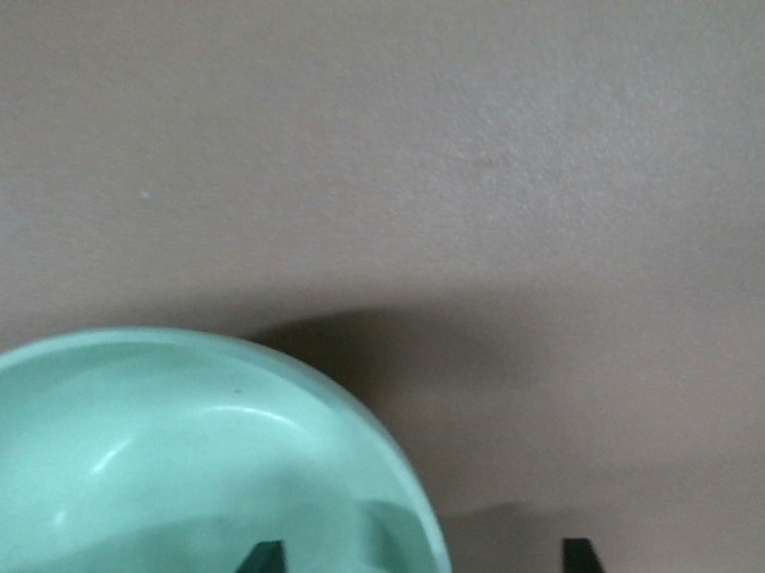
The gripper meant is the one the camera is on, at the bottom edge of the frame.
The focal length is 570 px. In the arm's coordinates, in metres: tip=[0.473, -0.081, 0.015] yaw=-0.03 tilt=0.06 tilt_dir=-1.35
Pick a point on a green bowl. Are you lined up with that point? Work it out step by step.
Green bowl: at (154, 452)
Where the gripper would land: (424, 559)
Offset right in the picture ≈ -0.080 m
Offset up in the picture ≈ 0.031 m
Picture right, in the arm's axes = (cos(yaw), sin(yaw)) = (cos(-0.03), sin(-0.03)) = (1.000, -0.030)
Picture up, in the arm's axes = (-sin(yaw), cos(yaw)) = (0.030, 1.000)
Move = offset right × picture right + offset up × picture up = -0.080 × (1.000, -0.030) + 0.031 × (0.030, 1.000) = (-0.079, 0.033) m
Goal = tip + move = (0.473, -0.081) + (-0.079, 0.033) = (0.394, -0.048) m
Distance to move = √((-0.079)² + 0.033²) = 0.086 m
Lined up (within 0.02 m)? 0.086 ≥ 0.02, so no
